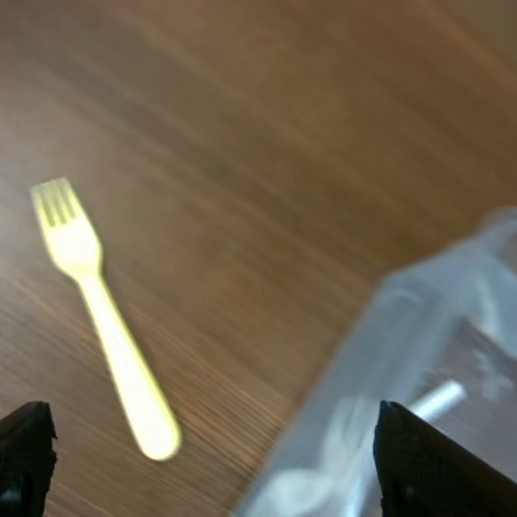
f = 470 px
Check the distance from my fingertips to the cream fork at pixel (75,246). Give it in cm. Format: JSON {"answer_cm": 18.6}
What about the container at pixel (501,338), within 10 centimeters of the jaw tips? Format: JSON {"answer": false}
